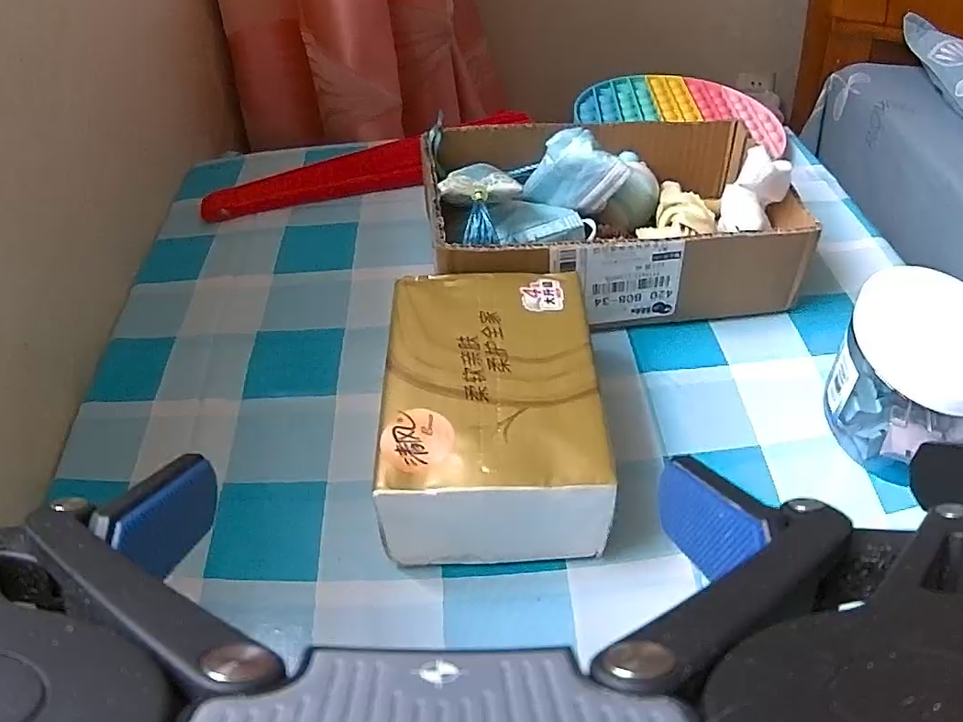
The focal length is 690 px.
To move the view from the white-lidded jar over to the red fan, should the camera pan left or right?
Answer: Left
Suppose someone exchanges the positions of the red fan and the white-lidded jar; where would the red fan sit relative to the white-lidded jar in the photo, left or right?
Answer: Right
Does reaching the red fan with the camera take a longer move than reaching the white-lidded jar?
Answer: Yes
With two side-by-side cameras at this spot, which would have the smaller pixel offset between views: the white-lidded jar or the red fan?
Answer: The red fan
